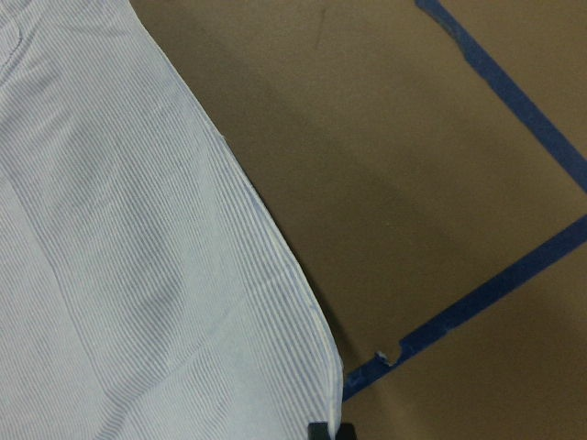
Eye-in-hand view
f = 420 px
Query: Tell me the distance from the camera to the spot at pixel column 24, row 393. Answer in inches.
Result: About 10.5 in
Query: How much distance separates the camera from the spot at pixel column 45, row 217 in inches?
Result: About 10.9 in
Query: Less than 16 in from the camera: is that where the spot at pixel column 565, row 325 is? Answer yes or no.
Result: Yes
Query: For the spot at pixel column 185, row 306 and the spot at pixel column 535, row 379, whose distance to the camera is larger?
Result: The spot at pixel column 185, row 306
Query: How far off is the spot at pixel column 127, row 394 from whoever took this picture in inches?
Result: About 9.6 in
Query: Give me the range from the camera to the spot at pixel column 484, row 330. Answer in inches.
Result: About 8.1 in
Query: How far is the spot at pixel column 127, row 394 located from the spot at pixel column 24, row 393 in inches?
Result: About 3.1 in
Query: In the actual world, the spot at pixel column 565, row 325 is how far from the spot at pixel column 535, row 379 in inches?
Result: About 1.1 in
